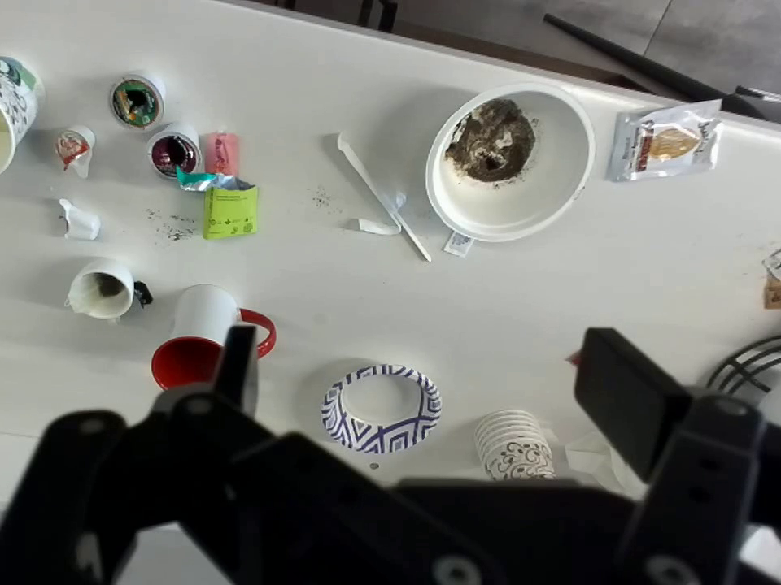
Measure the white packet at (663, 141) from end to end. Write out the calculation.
Actual span ~ 9.8 cm
Opposite edges: (614, 148), (719, 134)
Apparent span = sqrt((719 - 614)**2 + (148 - 134)**2) = 106 px
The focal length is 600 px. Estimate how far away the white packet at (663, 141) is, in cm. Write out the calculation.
Distance from the camera = focal length * actual span / apparent span = 600 * 9.8 / 106 = 55.5 cm
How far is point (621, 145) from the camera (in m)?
0.589
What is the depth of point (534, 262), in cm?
66.9
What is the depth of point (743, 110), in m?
0.688
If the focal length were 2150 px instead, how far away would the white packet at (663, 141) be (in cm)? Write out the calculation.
Distance from the camera = focal length * actual span / apparent span = 2150 * 9.8 / 106 = 198.8 cm
